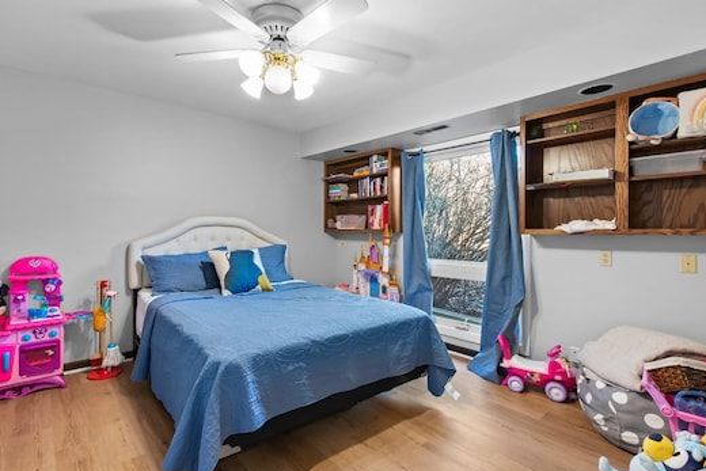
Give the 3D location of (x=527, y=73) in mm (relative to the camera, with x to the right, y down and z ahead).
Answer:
(1124, -1054, 2461)

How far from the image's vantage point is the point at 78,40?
2.14 metres

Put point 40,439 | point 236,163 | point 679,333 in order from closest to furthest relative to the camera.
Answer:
point 40,439, point 679,333, point 236,163

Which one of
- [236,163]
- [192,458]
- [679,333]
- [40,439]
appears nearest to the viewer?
[192,458]

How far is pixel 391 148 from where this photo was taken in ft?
12.7

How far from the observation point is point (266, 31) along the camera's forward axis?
193 cm

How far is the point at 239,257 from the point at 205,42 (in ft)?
5.53

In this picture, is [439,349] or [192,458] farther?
[439,349]

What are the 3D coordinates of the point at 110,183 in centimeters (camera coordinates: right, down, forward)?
(-210, -44, 298)

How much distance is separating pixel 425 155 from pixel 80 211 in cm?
326

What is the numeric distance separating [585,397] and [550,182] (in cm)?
141

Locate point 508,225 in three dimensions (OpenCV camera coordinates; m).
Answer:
(1.27, -0.08, 3.12)

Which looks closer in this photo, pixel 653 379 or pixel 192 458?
pixel 192 458

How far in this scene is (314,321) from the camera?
7.09 feet

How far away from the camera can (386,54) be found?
2.44m

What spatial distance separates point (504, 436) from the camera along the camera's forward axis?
216 cm

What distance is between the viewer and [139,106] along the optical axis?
3106mm

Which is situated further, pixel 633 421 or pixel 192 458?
pixel 633 421

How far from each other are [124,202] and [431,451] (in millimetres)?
3028

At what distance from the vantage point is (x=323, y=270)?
4.66 m

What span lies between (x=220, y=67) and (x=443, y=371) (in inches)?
104

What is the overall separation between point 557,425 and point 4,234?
4000mm

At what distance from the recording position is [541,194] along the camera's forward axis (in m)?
2.98
